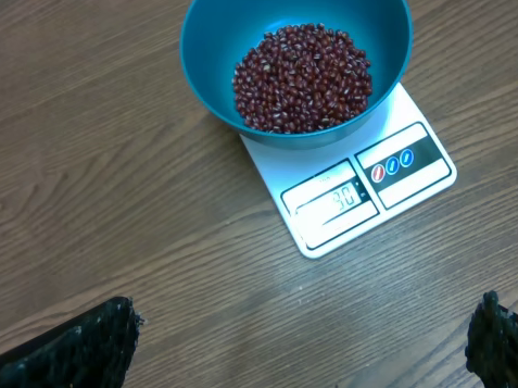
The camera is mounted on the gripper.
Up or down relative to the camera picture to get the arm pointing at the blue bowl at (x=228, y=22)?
Up.
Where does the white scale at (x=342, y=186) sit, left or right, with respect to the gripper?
Right.
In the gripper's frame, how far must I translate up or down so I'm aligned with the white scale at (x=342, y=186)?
Down: 0.056 m.
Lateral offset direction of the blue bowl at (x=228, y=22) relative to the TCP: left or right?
Left.
